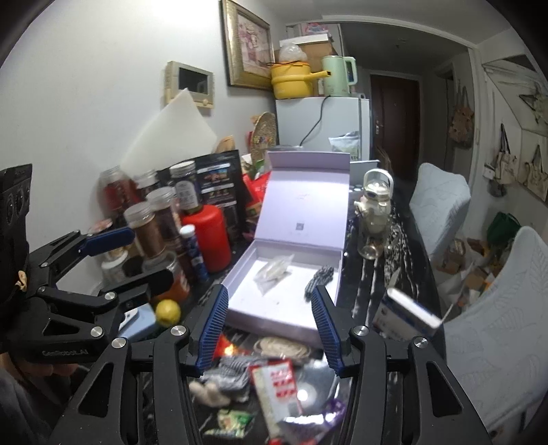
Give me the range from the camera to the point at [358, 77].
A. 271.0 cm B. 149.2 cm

A.

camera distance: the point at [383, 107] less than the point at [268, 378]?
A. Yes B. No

B.

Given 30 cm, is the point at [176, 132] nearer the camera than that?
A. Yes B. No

B.

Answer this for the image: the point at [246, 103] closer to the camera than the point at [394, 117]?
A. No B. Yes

B.

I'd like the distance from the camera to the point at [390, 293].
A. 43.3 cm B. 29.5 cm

B.

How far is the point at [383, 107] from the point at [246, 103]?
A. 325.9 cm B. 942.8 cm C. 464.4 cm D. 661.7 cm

A.

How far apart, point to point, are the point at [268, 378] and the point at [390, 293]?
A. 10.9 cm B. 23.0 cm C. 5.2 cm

B.

